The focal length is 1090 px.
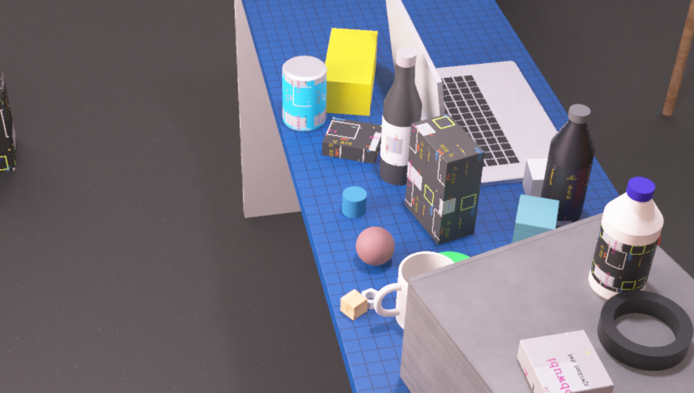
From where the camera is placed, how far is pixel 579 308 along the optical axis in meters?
1.301

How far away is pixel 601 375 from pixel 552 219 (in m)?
0.427

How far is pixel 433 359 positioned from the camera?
1324 mm

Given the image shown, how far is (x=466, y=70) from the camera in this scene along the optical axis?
6.548 ft

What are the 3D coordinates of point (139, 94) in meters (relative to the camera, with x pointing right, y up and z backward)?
(-0.580, 0.285, -3.046)

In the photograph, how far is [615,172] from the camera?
2830 millimetres

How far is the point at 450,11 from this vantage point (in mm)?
2181

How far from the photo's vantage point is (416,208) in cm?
167.5

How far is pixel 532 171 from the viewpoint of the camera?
1.702m

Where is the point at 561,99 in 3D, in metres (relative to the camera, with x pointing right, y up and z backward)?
(0.608, 0.275, -3.082)

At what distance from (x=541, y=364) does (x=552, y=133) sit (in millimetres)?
735

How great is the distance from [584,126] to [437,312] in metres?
0.436

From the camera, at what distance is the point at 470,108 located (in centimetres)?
189.9

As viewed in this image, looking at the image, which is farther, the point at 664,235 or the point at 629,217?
the point at 664,235

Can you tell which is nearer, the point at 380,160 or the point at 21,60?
the point at 380,160

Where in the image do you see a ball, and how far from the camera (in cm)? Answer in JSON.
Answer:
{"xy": [375, 246], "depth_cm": 156.6}

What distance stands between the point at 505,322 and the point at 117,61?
214.5 cm

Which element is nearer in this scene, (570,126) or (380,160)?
(570,126)
